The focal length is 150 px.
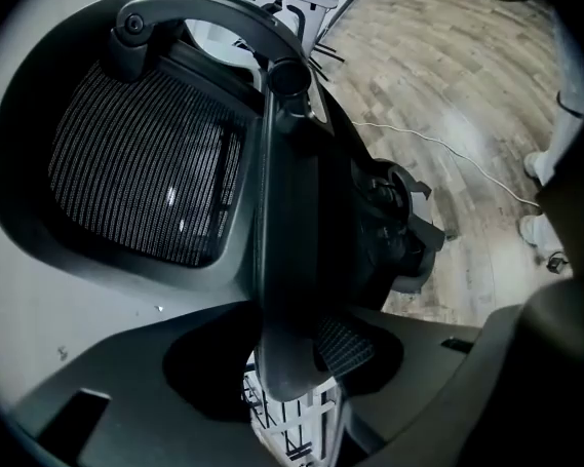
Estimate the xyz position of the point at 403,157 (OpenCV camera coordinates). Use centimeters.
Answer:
(76.0, -49.9, 84.6)

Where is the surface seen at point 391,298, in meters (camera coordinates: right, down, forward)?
(0.654, 0.433, 0.895)

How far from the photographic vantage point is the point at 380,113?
0.949 metres

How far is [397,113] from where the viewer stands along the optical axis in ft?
2.721

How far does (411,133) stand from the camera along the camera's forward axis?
2.550ft

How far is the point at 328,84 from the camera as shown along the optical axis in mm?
1434

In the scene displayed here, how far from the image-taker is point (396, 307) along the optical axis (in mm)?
856

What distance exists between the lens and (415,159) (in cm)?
78.1

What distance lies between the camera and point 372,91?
3.201 ft

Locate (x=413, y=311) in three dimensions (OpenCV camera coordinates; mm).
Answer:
(736, 485, 765)

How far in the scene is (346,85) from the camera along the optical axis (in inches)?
47.66

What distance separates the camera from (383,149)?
969 mm
